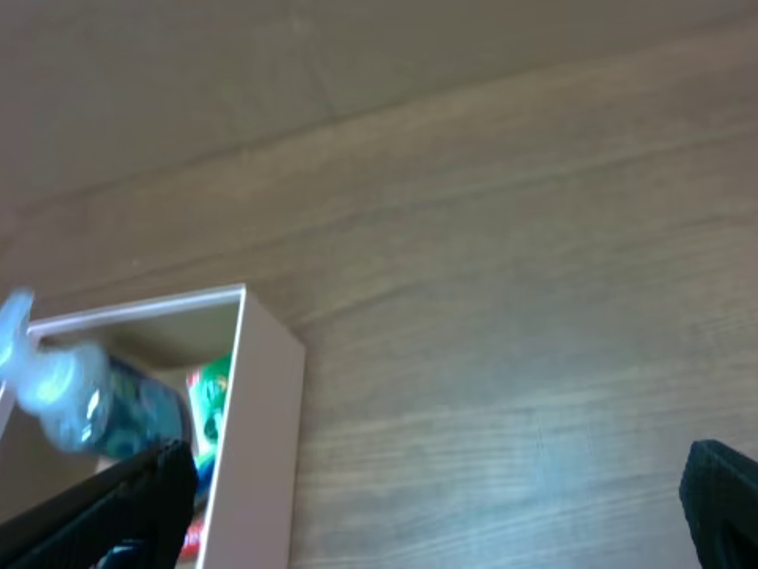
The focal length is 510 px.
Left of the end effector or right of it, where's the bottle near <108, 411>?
left
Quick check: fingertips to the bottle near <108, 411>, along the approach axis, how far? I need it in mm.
204 millimetres
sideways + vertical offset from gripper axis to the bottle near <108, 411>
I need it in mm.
left by 221 millimetres / down by 152 millimetres
